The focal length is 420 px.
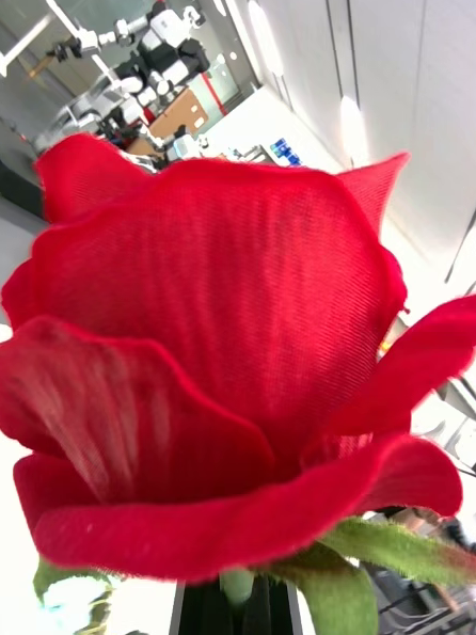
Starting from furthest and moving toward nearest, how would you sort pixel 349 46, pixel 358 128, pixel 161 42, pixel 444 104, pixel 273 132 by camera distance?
pixel 273 132, pixel 358 128, pixel 349 46, pixel 444 104, pixel 161 42

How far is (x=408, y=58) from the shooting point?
338.3 cm

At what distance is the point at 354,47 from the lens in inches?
156.61

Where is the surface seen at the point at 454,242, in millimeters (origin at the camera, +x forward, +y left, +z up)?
(4801, -2489, 861)

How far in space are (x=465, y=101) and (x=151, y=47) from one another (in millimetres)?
2311

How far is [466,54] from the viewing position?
9.204 ft

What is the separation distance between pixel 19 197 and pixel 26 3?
3.526m

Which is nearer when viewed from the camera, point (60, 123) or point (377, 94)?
point (60, 123)

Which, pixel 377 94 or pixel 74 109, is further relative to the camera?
pixel 377 94

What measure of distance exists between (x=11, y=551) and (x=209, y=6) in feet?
23.795

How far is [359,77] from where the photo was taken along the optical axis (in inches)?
167.57

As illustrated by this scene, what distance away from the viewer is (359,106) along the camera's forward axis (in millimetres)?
4708

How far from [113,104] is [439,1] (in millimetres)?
2210

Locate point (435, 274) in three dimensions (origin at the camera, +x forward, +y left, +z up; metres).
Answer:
(5.923, -2.810, 0.606)

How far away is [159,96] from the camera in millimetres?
2466

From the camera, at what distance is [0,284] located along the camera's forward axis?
1981 mm

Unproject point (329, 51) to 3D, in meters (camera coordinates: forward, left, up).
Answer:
(4.464, -0.973, 2.841)

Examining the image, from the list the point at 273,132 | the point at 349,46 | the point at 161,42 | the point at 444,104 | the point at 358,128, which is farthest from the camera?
the point at 273,132

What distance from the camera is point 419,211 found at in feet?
16.670

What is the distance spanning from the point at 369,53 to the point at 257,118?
2.997m

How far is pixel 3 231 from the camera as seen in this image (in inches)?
89.58

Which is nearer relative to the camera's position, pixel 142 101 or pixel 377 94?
pixel 142 101

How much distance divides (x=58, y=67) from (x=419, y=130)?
157.94 inches
